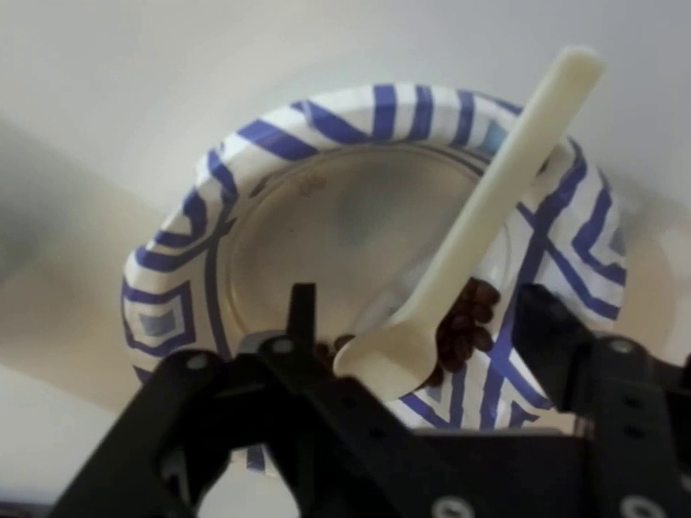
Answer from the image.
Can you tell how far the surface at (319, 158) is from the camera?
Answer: About 16.4 cm.
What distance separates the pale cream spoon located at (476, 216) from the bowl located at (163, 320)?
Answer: About 9.0 cm.
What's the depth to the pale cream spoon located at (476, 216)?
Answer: It's roughly 13.9 cm from the lens.
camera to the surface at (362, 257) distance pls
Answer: That's 18.8 cm.
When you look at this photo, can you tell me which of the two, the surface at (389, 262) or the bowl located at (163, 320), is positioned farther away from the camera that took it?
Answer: The surface at (389, 262) lies farther out.
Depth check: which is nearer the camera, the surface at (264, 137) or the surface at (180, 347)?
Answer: The surface at (264, 137) is closer.
